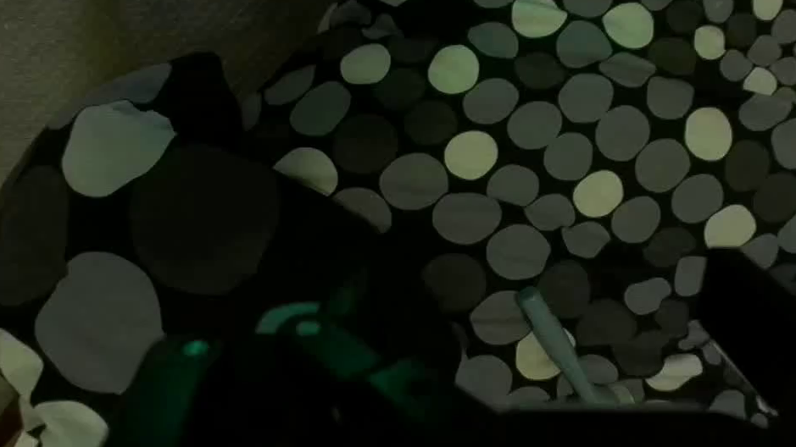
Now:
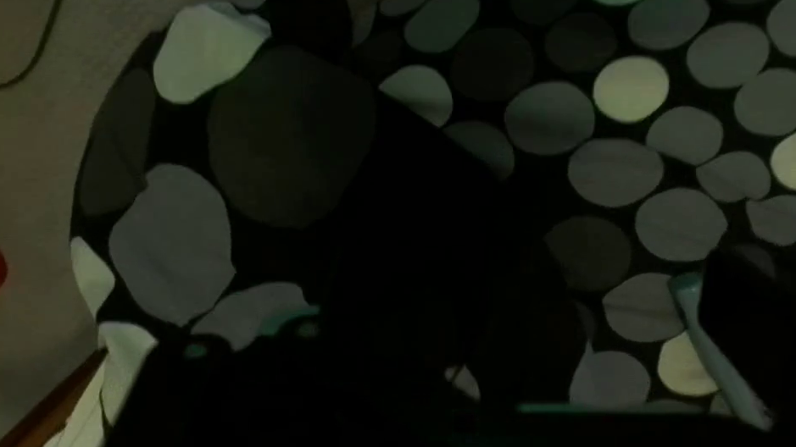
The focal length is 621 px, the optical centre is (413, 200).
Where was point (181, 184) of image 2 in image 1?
[104, 267]
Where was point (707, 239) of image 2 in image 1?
[538, 260]
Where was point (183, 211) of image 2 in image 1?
[110, 291]
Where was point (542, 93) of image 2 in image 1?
[406, 163]
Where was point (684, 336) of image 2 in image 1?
[531, 335]
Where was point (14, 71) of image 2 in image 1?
out of view
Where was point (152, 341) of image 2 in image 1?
[92, 414]
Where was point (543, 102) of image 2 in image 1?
[408, 170]
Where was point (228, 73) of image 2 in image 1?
[142, 169]
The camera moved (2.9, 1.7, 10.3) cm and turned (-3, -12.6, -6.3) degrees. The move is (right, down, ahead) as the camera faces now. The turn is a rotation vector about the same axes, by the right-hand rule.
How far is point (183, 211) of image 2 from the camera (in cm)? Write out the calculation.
In image 1: (110, 291)
Lens distortion: small
Corrected for the turn = (110, 291) rotated by (3, 12.6, 6.3) degrees = (260, 228)
Disparity in x = 260 - 183 = 77 px
Pixels from centre = 260 - 413 = -153 px
Depth = (focal length · move right - pixels from centre · move ahead) / disparity = (621 · 2.9 - (-153) · 10.3) / 77 = (1800.9 - (-1575.9)) / 77 = 3376.8 / 77 = 43.9 cm
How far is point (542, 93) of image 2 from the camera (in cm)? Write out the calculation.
In image 1: (406, 163)
Lens distortion: small
Corrected for the turn = (406, 163) rotated by (3, 12.6, 6.3) degrees = (551, 136)
Disparity in y = 136 - 93 = 43 px
Pixels from centre = 136 - 200 = -64 px
Depth = (focal length · move down - pixels from centre · move ahead) / disparity = (621 · 1.7 - (-64) · 10.3) / 43 = (1055.7 - (-659.2)) / 43 = 1714.9 / 43 = 39.9 cm
